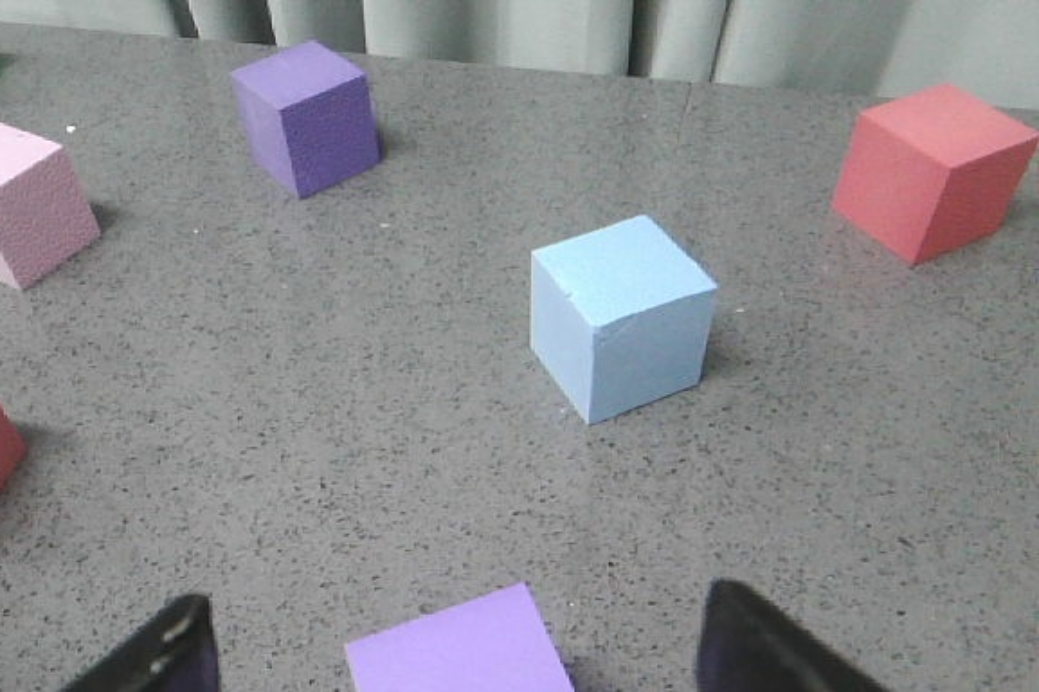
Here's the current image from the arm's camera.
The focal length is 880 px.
> What's the blue block at (620, 301)'s width? Reply in plain English.
In reality, the blue block at (620, 301) is 9.3 cm wide.
> Figure out whether the pink cube at (0, 193) or the blue block at (620, 301) is nearer the camera. Reply in plain English.
Of the blue block at (620, 301) and the pink cube at (0, 193), nearest the camera position is the blue block.
